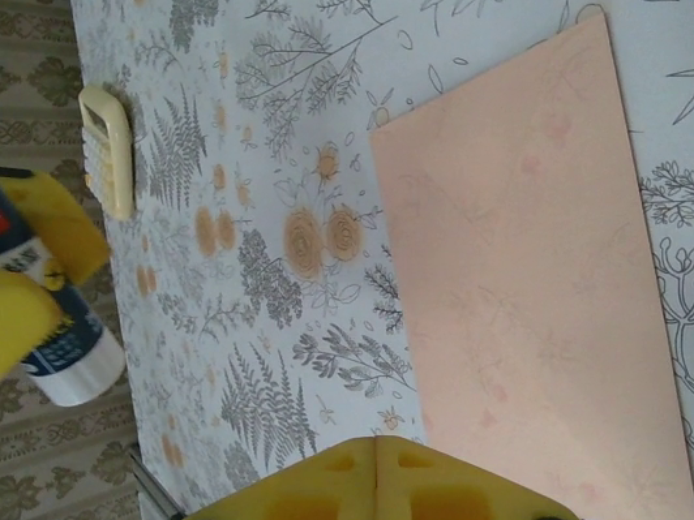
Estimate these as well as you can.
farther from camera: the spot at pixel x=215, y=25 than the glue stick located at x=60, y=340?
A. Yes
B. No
A
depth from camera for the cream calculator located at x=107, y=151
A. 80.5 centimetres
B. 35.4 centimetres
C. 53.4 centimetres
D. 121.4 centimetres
C
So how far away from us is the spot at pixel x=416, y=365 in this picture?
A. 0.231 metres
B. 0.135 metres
A
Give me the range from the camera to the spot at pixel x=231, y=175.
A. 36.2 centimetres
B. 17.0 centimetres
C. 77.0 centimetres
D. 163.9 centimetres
A
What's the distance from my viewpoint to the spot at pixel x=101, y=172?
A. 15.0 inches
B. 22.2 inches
B
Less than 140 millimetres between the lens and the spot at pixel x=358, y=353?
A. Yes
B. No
B
